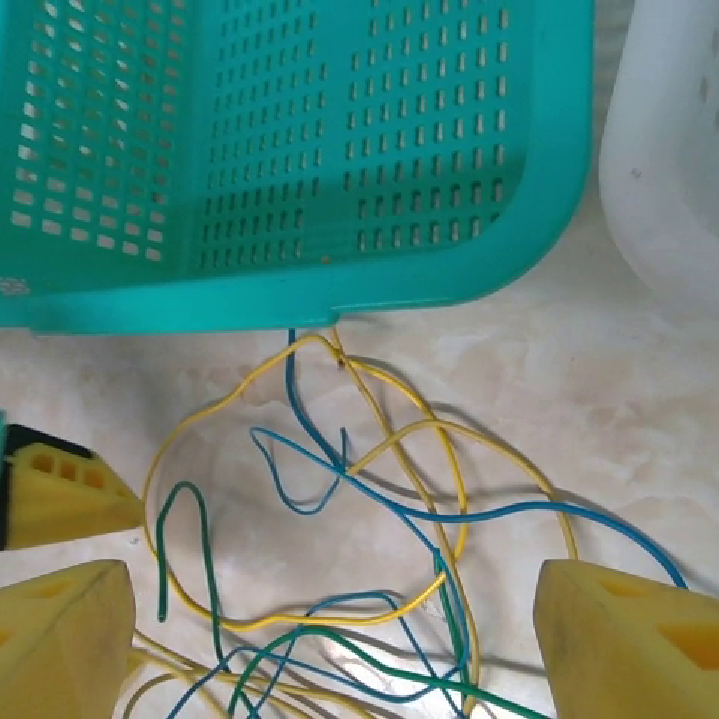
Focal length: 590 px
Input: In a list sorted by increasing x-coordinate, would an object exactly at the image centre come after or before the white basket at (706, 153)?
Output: Before
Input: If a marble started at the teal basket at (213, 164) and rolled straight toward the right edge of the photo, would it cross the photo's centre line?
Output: Yes
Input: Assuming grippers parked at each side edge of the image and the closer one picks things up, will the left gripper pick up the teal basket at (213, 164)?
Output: Yes
